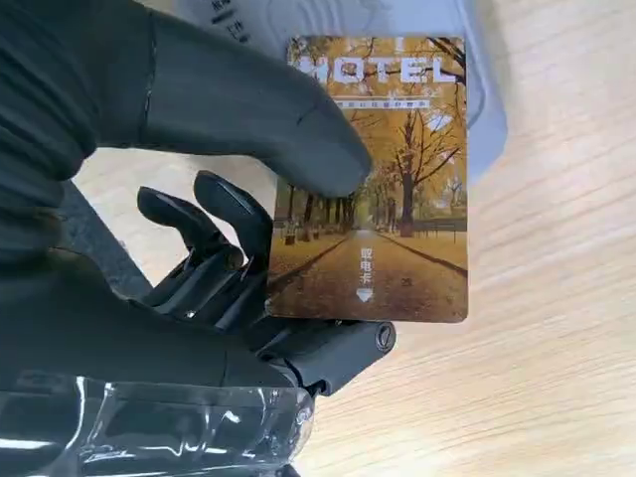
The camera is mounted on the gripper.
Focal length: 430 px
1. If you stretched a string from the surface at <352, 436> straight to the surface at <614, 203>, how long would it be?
0.195 metres
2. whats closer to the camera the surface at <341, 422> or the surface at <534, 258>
the surface at <534, 258>
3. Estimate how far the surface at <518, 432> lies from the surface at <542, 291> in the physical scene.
0.103 metres
